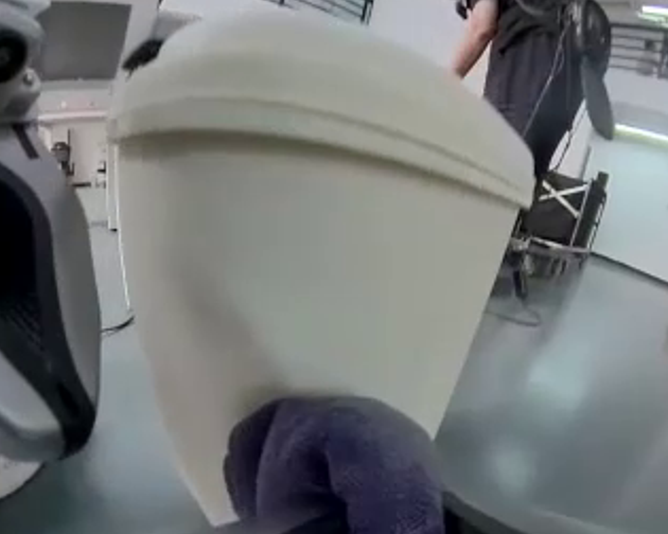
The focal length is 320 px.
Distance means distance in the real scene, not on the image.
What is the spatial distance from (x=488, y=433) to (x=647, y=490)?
0.33 meters

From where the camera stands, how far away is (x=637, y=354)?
0.84 metres

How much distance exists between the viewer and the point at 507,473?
38.2cm

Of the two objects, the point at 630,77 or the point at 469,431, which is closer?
the point at 469,431

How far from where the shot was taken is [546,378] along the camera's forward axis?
25.99 inches

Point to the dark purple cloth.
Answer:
[353,526]

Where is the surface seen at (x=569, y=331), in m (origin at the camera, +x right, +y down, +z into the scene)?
(0.883, 0.214, 0.984)

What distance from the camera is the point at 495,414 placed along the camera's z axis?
0.53m

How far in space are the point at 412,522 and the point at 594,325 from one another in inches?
59.66

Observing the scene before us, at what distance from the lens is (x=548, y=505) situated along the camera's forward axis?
31.5cm

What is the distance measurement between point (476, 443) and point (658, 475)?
40.3cm

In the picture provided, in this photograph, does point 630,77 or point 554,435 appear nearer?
point 554,435

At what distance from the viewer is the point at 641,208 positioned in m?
3.69

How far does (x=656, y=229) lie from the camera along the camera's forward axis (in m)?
3.50

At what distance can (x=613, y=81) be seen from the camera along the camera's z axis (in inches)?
130.04

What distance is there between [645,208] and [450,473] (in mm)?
5780

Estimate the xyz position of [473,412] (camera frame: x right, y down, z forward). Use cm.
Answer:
(26.6, 27.7, 53.1)
